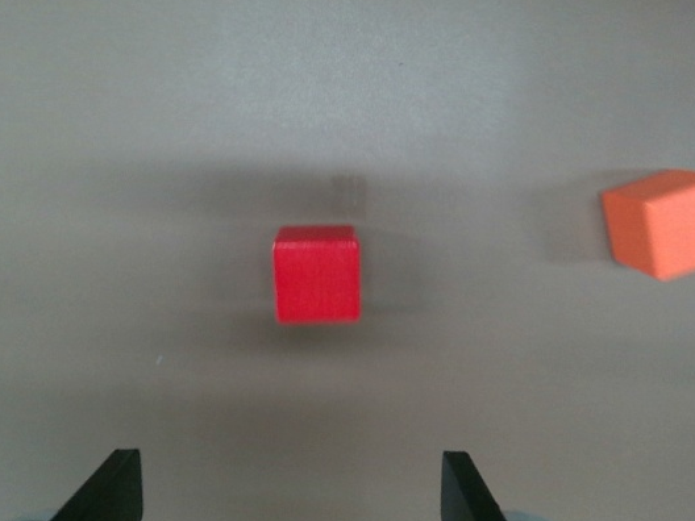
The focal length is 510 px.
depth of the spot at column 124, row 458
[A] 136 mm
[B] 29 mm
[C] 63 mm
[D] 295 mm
A
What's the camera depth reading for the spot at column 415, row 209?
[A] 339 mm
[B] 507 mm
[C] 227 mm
A
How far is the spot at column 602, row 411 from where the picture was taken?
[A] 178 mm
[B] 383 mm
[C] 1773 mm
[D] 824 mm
B
